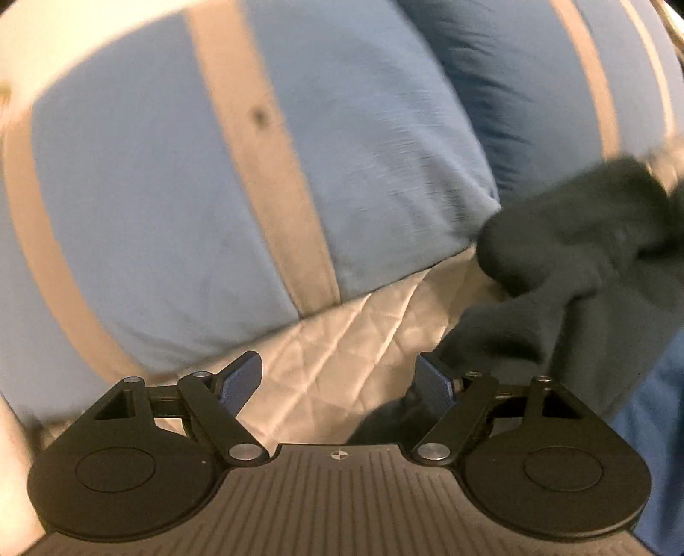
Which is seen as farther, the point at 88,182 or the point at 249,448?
the point at 88,182

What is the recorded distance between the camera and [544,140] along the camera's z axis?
0.732 feet

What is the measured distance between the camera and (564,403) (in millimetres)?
71

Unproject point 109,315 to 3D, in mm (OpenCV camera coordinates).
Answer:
(-156, 20, 176)

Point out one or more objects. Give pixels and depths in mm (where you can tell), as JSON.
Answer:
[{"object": "dark fleece garment", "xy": [564, 274]}, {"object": "quilted white bed cover", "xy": [342, 342], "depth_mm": 251}]

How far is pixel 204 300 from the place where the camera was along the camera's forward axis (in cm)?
20.1

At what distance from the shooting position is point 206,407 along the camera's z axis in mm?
76

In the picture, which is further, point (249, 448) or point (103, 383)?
point (103, 383)

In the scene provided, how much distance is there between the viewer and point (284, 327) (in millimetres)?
237

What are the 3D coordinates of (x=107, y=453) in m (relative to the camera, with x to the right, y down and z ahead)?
(-0.050, 0.036, 0.048)

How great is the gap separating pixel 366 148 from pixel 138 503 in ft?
0.737

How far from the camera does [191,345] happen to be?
0.204 m

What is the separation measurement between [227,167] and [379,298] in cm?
15.5

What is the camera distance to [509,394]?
3.26 inches

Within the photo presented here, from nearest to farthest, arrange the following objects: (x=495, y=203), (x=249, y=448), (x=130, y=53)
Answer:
(x=249, y=448) < (x=130, y=53) < (x=495, y=203)

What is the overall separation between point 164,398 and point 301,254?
0.489 ft

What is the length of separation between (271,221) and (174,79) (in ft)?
0.416

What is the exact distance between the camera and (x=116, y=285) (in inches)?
6.91
